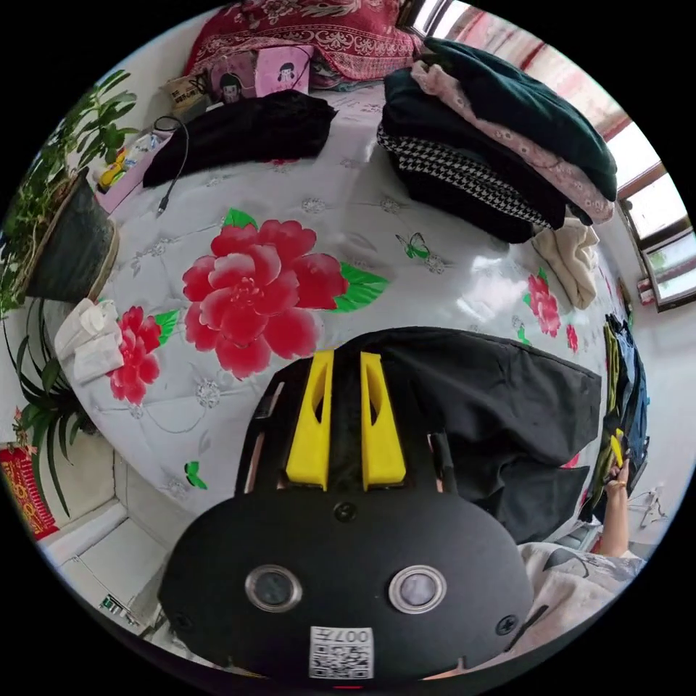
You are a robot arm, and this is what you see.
1. What's the camera's distance to the point at column 299, row 276? Answer in inches. A rough figure will do.
11
2. What's the z-distance of the point at column 244, row 211 from the camera? Answer in inches. A rough figure will do.
10
3. How much distance separates the camera from the point at column 264, row 333? Answer in inches. A rough figure will do.
10
